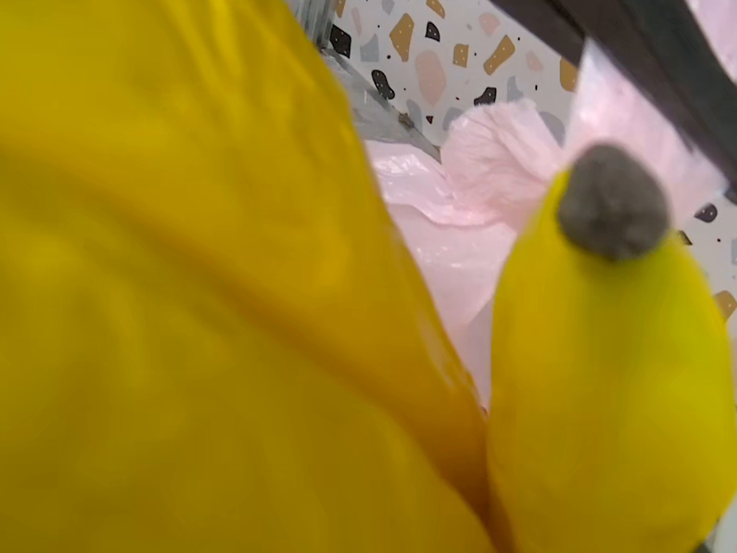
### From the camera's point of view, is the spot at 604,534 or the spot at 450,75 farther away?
spot at 450,75

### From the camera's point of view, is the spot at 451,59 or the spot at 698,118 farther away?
spot at 451,59

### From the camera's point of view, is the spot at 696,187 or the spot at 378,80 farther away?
spot at 378,80

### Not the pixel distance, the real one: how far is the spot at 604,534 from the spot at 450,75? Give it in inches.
26

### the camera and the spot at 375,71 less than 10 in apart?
No.

